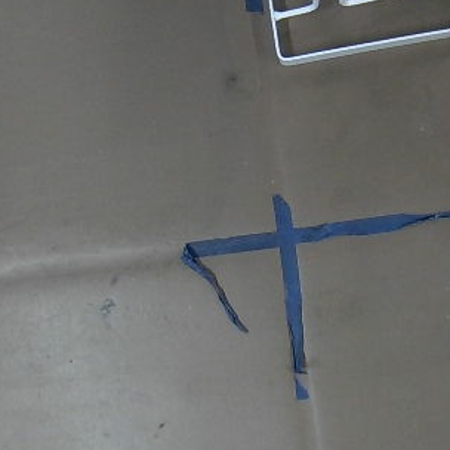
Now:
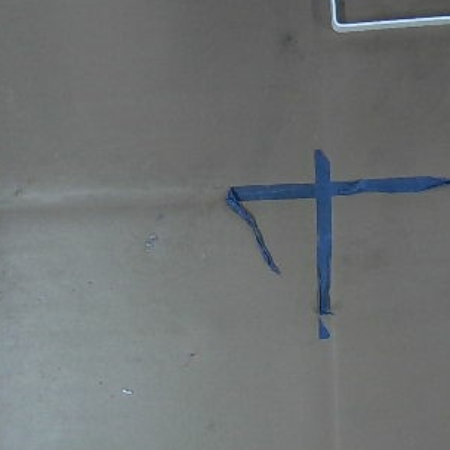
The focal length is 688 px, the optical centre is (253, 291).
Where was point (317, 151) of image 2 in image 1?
[276, 197]
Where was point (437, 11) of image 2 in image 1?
[393, 31]
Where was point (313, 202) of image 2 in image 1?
[276, 252]
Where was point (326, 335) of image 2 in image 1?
[304, 395]
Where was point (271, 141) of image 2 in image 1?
[225, 190]
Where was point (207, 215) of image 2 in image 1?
[164, 275]
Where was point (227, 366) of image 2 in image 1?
[200, 435]
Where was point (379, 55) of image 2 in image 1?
[334, 86]
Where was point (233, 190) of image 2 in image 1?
[188, 246]
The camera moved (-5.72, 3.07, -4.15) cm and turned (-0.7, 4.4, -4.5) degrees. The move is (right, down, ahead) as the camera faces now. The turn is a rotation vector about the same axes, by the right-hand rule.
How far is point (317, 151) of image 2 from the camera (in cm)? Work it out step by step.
Match in image 1: (276, 197)
Lens distortion: small
Without the rotation = (276, 197) rotated by (0.7, -4.4, 4.5) degrees = (231, 188)
Shift in x = 231 − 317 = -86 px
Pixels from centre = 231 − 253 = -22 px
Depth = (focal length × move right − pixels from centre × move ahead) ÷ shift = (688 × (-5.72) − (-22) × (-4.15)) ÷ (-86) = (-3935.36 − 91.3) ÷ (-86) = -4026.66 ÷ (-86) = 46.8 cm
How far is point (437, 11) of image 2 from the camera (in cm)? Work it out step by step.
Match in image 1: (393, 31)
Lens distortion: small
Without the rotation = (393, 31) rotated by (0.7, -4.4, 4.5) degrees = (359, 35)
Shift in x = 359 − 437 = -78 px
Pixels from centre = 359 − 253 = 106 px
Depth = (focal length × move right − pixels from centre × move ahead) ÷ shift = (688 × (-5.72) − 106 × (-4.15)) ÷ (-78) = (-3935.36 − (-439.9)) ÷ (-78) = -3495.46 ÷ (-78) = 44.8 cm
